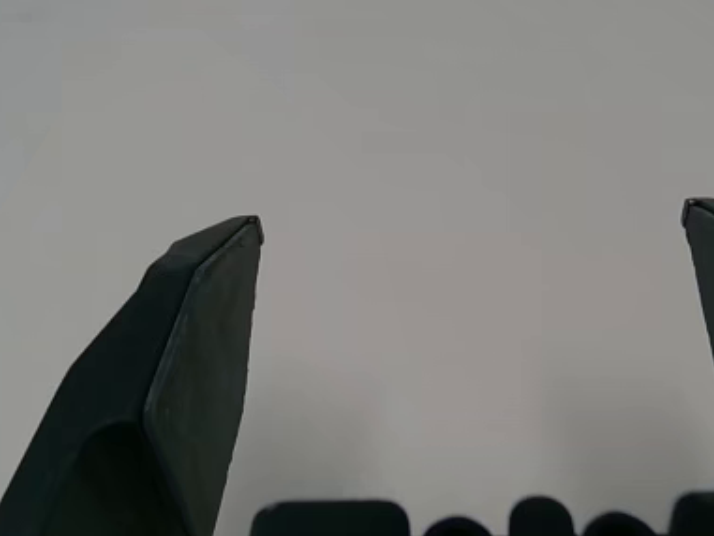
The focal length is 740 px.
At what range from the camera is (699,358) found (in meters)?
0.198

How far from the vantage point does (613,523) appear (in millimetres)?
62

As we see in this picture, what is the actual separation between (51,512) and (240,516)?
4.18 inches

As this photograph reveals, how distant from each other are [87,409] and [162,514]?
16 mm

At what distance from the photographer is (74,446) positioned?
75 millimetres

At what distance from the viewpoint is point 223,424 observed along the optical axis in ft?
0.341

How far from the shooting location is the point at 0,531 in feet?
0.227

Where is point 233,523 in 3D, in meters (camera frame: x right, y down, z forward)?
(-0.026, 0.055, 0.169)

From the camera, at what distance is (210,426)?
0.098 m

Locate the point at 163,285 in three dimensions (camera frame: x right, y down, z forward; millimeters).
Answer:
(-24, 2, 96)

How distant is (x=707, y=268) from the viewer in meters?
0.112

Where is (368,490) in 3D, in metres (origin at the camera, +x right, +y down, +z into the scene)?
(0.003, 0.050, 0.173)

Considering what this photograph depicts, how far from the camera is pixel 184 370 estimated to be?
9.0 centimetres

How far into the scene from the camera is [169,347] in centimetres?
8.7
